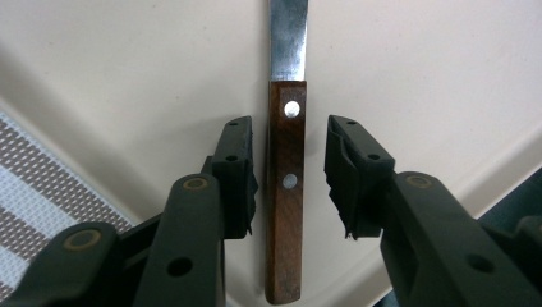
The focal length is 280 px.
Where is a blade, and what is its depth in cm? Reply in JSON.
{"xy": [286, 50], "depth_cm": 9.4}
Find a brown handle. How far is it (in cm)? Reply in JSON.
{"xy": [286, 91], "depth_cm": 8.9}
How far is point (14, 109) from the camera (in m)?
0.075
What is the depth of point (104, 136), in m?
0.088
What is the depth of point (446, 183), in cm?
13.9
